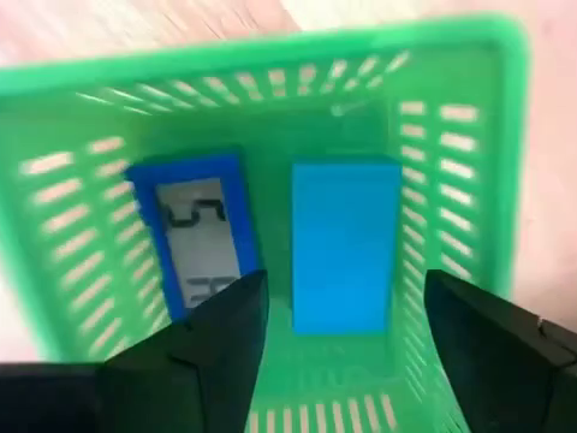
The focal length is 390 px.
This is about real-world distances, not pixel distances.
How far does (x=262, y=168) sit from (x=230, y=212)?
1.9 cm

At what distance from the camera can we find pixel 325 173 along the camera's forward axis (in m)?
0.119

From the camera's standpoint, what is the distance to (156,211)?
5.53 inches

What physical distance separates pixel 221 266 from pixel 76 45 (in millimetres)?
87

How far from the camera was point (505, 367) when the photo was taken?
0.222 feet

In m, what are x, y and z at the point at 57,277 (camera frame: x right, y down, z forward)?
(-0.060, 0.016, 0.103)

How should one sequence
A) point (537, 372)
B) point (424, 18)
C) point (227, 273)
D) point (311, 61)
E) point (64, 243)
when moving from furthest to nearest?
1. point (227, 273)
2. point (424, 18)
3. point (64, 243)
4. point (311, 61)
5. point (537, 372)

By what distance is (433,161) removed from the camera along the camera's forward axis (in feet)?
0.379

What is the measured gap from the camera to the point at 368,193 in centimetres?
12.1

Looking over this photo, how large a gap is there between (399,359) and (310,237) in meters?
0.083

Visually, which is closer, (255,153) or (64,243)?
(64,243)

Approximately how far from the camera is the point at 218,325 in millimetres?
72

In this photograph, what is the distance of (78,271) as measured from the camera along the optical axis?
111 mm

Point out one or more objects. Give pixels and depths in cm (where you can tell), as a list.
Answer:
- green tray (450,217)
- plain blue block (341,245): 12.7 cm

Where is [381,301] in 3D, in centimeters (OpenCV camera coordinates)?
(3.3, 3.0, 13.5)

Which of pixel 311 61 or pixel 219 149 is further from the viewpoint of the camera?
pixel 219 149

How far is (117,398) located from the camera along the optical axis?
0.039m
